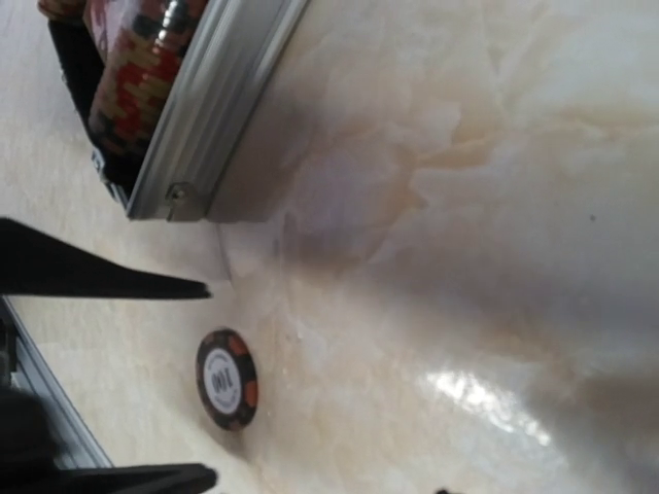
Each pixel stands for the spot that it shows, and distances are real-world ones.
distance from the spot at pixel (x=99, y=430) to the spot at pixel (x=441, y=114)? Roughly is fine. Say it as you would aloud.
thirty centimetres
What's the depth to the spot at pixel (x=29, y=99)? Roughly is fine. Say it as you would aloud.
forty-five centimetres
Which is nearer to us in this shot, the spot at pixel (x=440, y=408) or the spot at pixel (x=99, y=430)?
the spot at pixel (x=440, y=408)
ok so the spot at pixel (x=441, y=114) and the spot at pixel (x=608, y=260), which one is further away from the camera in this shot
the spot at pixel (x=441, y=114)
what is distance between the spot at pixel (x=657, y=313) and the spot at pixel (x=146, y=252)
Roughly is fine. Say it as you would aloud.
twenty-two centimetres
